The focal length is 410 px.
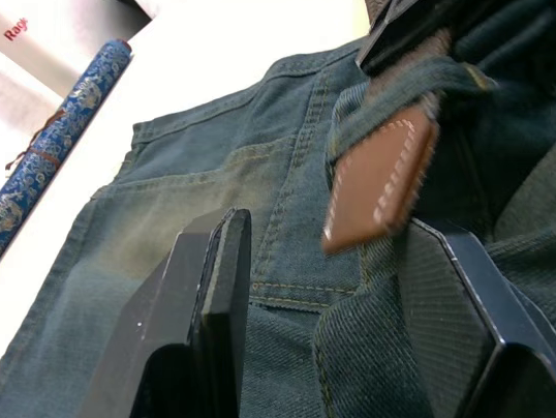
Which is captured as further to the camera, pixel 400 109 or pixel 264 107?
pixel 264 107

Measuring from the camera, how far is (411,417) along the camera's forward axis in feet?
0.279

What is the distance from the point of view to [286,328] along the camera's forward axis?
150mm

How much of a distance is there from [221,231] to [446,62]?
0.069 meters

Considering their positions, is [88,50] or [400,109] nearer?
[400,109]

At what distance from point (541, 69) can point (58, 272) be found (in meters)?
0.344

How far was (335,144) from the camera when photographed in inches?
5.18

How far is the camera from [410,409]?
3.34 inches

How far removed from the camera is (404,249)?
88mm

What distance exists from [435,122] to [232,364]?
0.220ft

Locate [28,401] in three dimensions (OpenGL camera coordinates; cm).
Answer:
(-15.1, -11.7, -24.2)

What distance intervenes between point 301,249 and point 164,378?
11.8 cm

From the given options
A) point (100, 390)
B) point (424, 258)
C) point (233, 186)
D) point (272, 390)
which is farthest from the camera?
point (233, 186)

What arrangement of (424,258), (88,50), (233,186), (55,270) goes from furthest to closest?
(88,50) → (55,270) → (233,186) → (424,258)

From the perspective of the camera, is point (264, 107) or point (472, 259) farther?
point (264, 107)

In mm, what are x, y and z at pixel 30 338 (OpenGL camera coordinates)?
(-180, -94, -291)

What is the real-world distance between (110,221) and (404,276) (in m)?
0.279

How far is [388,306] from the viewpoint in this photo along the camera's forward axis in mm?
91

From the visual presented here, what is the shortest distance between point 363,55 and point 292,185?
0.082 meters

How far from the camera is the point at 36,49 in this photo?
603mm

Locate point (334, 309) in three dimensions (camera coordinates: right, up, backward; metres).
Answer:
(0.014, -0.025, -0.100)

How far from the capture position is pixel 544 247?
87mm

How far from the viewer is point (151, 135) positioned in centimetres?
36.8
